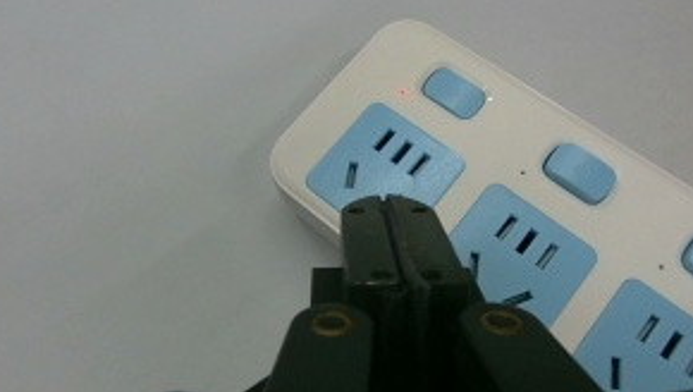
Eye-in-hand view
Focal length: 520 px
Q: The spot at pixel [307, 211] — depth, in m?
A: 0.152 meters.
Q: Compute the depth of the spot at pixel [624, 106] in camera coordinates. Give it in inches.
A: 7.2 inches.
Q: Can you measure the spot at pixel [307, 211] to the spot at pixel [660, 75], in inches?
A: 5.4 inches.
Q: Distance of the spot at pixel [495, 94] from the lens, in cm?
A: 15.5 centimeters.
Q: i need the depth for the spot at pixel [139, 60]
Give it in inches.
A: 8.0 inches.
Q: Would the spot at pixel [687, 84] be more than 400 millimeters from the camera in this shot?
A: No.
